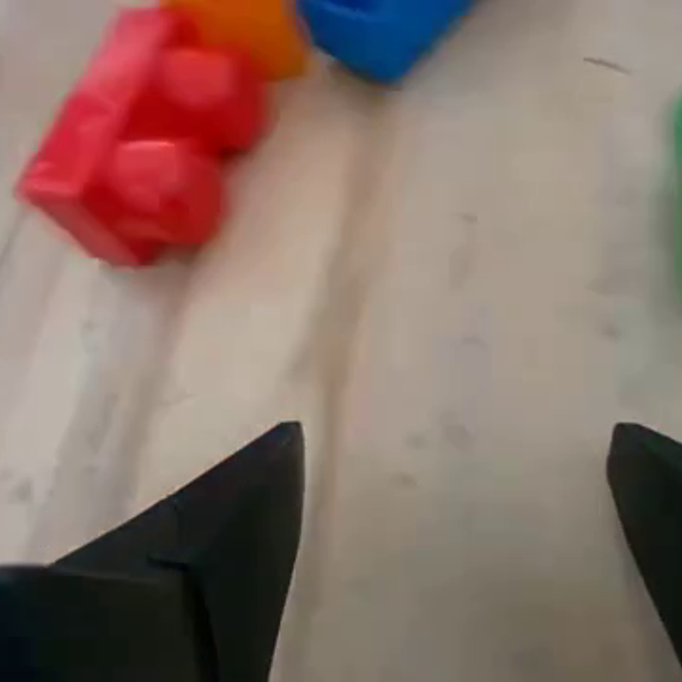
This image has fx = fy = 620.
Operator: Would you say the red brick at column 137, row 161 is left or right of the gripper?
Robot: left
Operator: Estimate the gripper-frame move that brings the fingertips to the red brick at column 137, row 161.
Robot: 74 millimetres left / 46 millimetres up / 55 millimetres forward.
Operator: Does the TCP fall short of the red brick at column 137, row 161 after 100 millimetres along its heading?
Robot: No.
